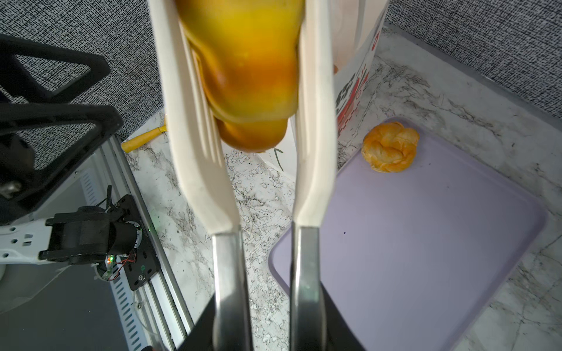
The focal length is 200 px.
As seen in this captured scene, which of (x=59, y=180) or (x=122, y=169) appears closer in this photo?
(x=59, y=180)

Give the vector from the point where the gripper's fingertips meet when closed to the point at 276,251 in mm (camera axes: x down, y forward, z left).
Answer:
(94, 281, -4)

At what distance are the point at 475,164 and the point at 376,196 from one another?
0.550 feet

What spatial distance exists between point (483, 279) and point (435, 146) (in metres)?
0.207

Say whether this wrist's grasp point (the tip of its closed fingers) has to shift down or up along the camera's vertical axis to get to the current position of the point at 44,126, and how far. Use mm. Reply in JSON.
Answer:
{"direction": "up", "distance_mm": 75}

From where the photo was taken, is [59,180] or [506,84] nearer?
[59,180]

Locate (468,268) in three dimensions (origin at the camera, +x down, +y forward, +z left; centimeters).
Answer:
(14.2, 30.3, -30.0)

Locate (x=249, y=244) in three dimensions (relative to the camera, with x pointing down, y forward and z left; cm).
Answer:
(13.8, 39.4, 4.9)

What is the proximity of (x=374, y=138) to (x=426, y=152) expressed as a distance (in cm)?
11.2

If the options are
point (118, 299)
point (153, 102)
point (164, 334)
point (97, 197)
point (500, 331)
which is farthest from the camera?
point (153, 102)

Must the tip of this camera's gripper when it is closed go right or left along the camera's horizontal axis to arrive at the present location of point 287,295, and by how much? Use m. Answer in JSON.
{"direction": "right", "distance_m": 0.023}

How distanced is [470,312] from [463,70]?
409mm

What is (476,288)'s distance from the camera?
11.57 inches

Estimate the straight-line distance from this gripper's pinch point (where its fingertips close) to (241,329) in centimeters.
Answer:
3.9

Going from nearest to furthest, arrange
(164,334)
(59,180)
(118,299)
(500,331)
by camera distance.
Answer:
(59,180), (500,331), (164,334), (118,299)

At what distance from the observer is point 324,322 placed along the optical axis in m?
0.061

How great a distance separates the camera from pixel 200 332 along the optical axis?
5.8 centimetres

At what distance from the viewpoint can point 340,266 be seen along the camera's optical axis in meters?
0.343

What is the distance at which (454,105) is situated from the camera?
0.382m

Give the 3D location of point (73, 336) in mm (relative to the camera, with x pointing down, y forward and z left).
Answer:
(330, 417, 424)

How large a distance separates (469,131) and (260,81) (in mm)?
473

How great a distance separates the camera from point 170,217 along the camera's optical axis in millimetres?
453

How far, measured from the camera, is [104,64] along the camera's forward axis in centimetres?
18.8

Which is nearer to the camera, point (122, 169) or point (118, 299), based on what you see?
point (118, 299)

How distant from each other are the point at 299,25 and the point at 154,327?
1.707 feet

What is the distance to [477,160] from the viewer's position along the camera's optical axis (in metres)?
0.347

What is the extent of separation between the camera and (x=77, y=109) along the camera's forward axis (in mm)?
122
